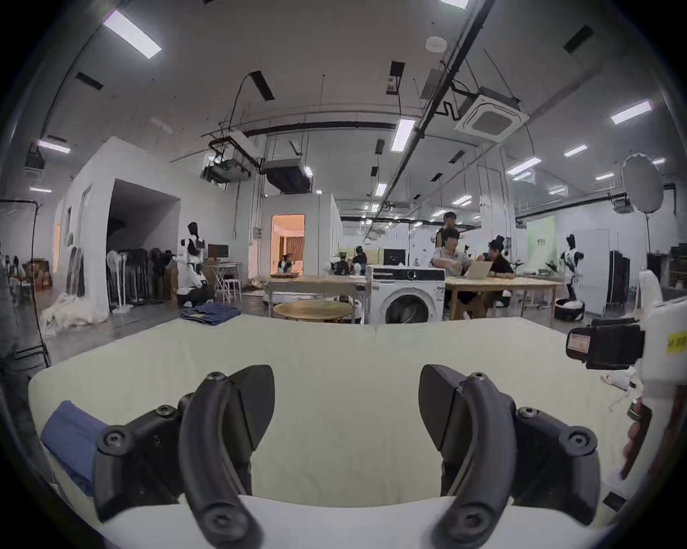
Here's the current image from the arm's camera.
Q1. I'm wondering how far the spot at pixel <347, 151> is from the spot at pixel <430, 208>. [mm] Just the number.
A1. 4660

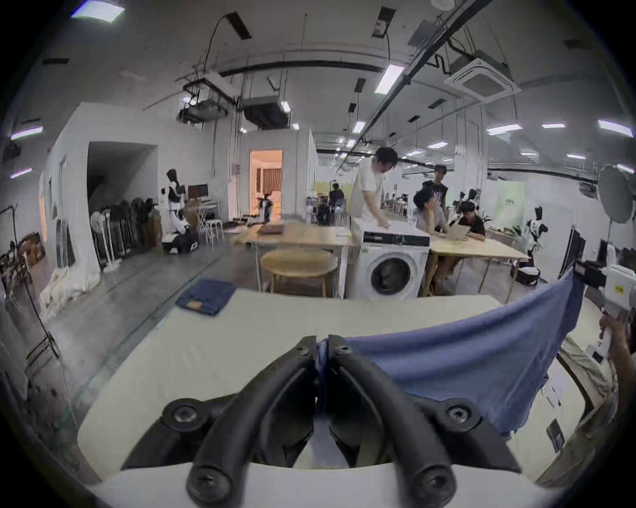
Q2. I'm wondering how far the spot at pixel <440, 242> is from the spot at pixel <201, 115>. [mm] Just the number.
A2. 6225

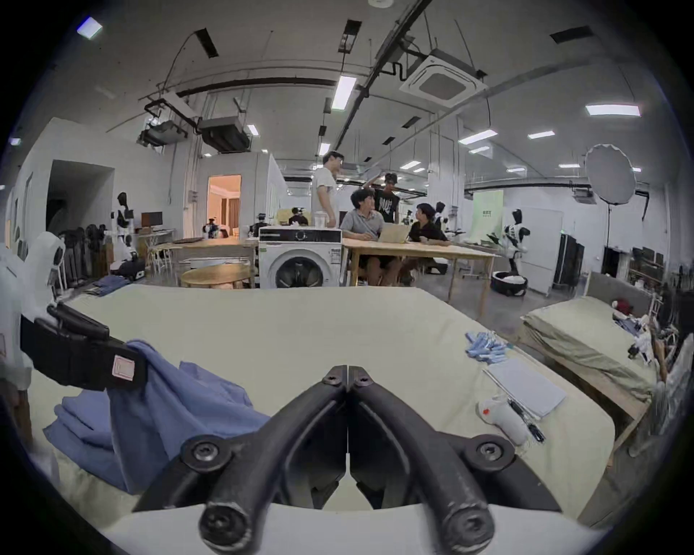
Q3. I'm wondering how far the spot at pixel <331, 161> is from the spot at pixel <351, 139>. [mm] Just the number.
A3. 7968

